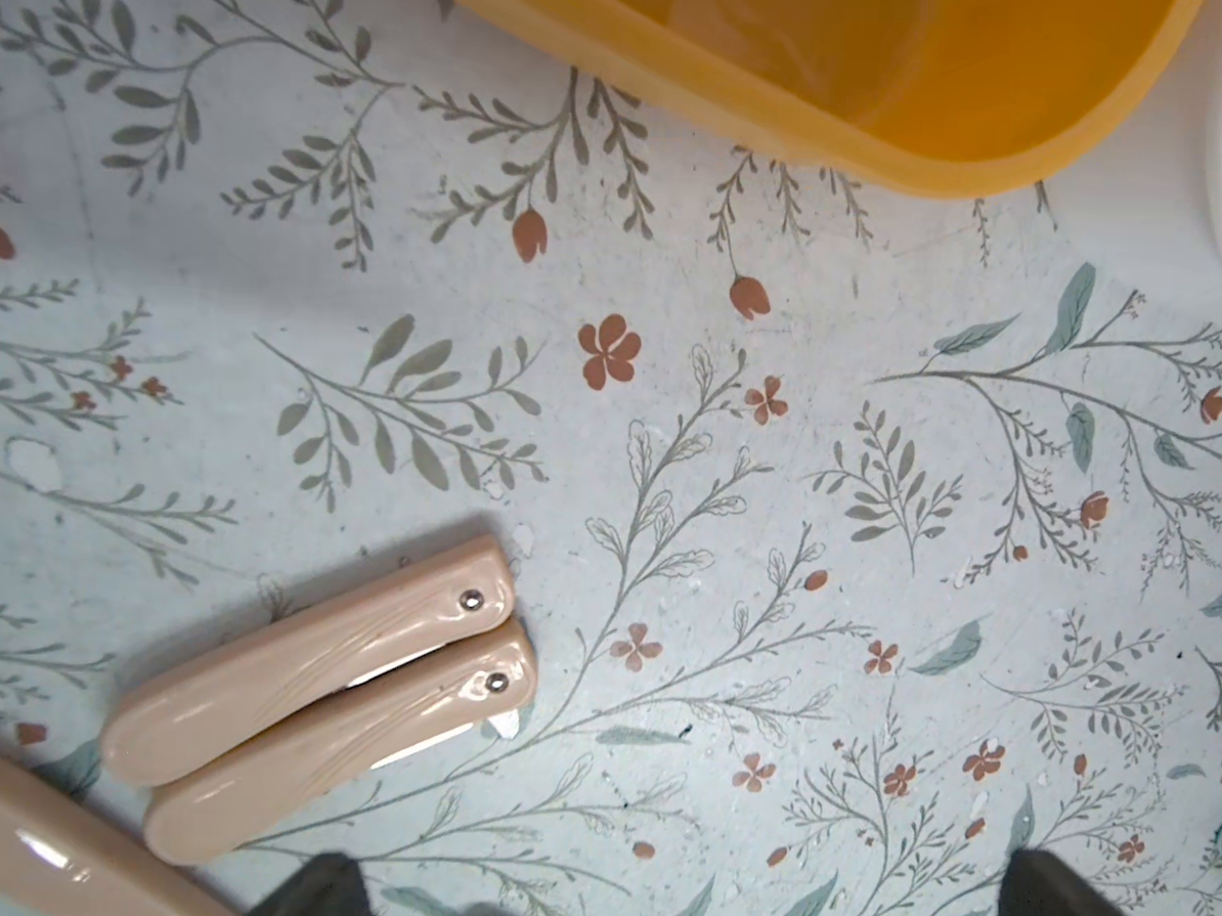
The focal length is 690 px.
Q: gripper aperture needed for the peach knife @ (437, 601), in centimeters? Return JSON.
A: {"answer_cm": 2.0}
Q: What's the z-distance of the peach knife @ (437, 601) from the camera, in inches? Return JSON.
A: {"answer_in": 6.8}
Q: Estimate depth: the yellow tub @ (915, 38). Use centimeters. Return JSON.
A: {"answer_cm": 17.0}
